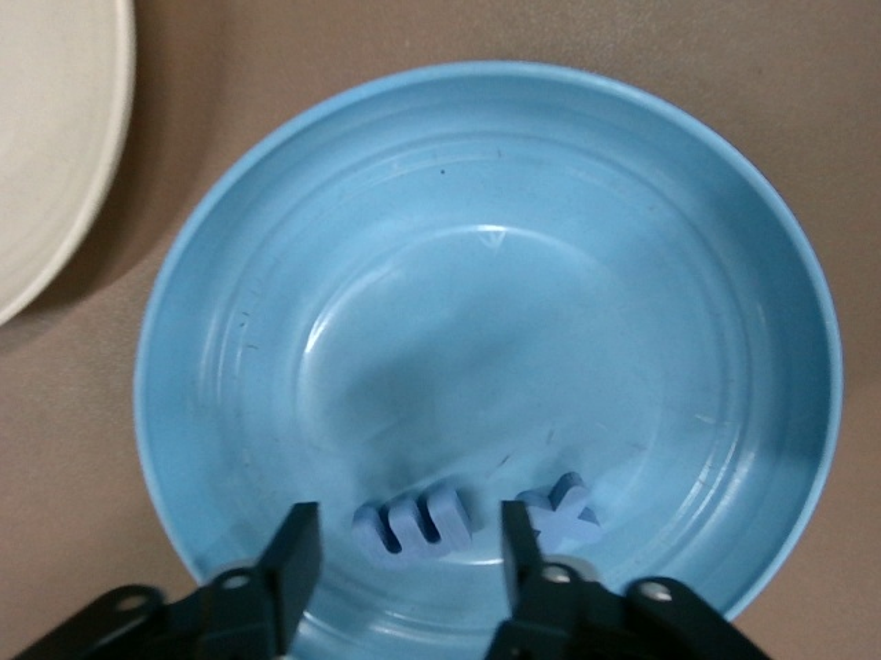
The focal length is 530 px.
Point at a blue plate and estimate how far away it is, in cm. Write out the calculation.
Pixel: (482, 248)
Opposite edges: (135, 415), (830, 302)
Span in pixels = sqrt((830 - 135)^2 + (415 - 302)^2) = 704 px
Physical span: about 19.1 cm
Distance = focal length * physical span / span in pixels = 530 * 19.1 / 704 = 14.4 cm
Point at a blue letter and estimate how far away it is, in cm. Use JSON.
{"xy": [420, 523], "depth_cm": 17.4}
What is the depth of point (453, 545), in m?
0.175
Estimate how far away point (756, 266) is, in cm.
14.8
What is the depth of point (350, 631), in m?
0.180
